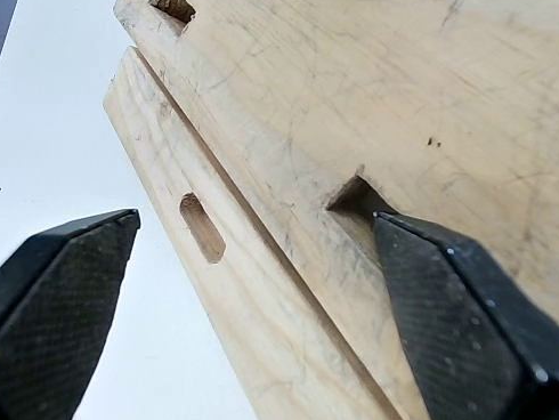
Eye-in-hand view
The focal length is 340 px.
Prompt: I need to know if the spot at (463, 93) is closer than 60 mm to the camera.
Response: no

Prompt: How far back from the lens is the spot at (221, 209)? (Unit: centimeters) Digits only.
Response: 12.0

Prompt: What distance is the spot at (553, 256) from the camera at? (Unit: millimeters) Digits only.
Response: 80

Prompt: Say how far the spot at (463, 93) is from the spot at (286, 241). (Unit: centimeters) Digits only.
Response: 6.2

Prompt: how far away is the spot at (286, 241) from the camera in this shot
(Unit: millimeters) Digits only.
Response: 104

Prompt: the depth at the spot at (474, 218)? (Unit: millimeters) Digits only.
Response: 87

